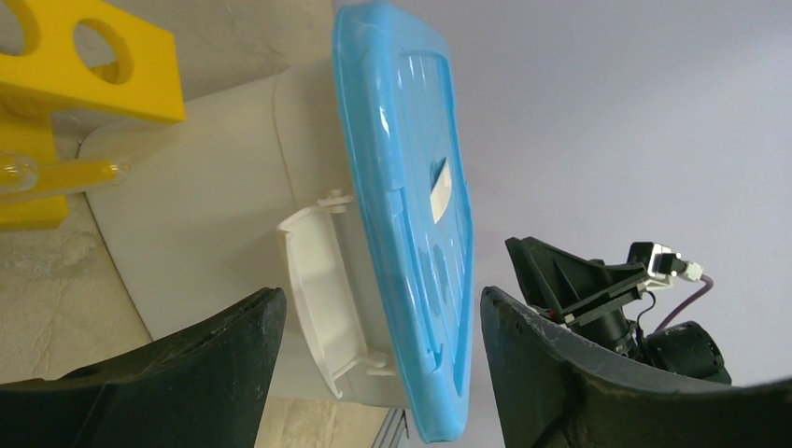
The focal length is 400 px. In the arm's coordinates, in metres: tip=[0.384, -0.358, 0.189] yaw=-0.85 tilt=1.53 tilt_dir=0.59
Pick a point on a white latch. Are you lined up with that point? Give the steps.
White latch: pixel (322, 289)
Where the gripper would land if it went straight down: (30, 336)
Error right in the image ~ 0.019 m
Error up in the image ~ 0.014 m
Image right, in the arm's axes = (cos(yaw), sin(yaw)) = (cos(-0.85), sin(-0.85)) = (0.660, -0.751)
Image up, in the arm's axes = (-sin(yaw), cos(yaw)) = (0.751, 0.660)
Move = error right * image right + error up * image up = 0.019 * (0.660, -0.751) + 0.014 * (0.751, 0.660) = (0.023, -0.005) m
New position = tip + move = (0.384, -0.358) + (0.023, -0.005) = (0.407, -0.363) m
Length of the move = sqrt(0.023**2 + (-0.005)**2) = 0.024 m
Lined up (within 0.02 m)? 0.024 >= 0.02, so no
